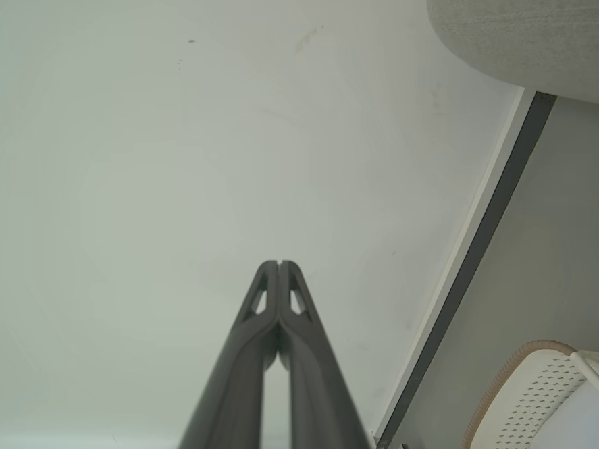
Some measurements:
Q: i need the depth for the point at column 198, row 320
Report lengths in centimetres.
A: 72.0 centimetres
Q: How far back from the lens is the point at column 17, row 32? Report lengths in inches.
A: 17.5 inches
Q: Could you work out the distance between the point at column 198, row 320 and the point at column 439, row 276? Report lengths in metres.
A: 0.540 metres
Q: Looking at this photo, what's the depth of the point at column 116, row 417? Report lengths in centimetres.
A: 85.2 centimetres
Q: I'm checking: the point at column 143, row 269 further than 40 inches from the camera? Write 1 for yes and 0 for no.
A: 0
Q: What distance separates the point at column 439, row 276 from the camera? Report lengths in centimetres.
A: 72.6 centimetres
